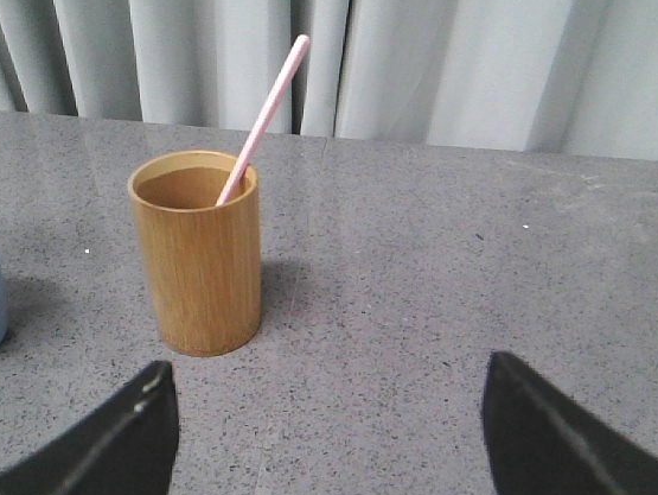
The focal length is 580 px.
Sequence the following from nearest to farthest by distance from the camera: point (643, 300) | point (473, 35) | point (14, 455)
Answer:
point (14, 455) → point (643, 300) → point (473, 35)

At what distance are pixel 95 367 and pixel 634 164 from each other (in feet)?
2.06

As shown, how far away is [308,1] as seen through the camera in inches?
25.65

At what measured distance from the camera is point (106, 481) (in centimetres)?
8.2

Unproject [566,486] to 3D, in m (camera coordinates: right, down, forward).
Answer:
(0.033, 0.033, 0.082)

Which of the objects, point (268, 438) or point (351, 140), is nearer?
point (268, 438)

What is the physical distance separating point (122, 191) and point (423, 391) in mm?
371

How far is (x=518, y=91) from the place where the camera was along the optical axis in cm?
67.8

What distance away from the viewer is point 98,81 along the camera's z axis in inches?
28.66

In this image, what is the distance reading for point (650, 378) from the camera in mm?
433

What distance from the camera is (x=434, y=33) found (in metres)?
0.67

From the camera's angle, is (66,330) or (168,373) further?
(66,330)

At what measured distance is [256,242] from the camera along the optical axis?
40.1cm

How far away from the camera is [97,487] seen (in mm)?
79

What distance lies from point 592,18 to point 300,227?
0.39m

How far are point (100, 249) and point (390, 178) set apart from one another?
12.21 inches

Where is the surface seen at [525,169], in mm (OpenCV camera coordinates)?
(229, -91, 680)

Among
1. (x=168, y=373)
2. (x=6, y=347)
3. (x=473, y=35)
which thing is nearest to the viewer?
(x=168, y=373)

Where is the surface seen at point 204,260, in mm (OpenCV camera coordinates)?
(-79, 8, 371)

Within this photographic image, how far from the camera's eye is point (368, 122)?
715mm

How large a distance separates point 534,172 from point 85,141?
0.52 m

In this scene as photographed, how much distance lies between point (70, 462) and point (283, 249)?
0.46 meters
